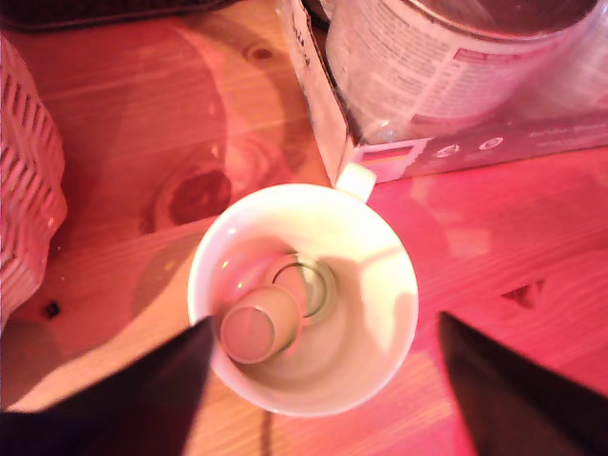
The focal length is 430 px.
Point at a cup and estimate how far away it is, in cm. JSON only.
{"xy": [347, 355], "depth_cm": 19.2}
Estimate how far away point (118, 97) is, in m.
0.250
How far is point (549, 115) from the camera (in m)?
0.227
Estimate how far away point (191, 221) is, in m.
0.234
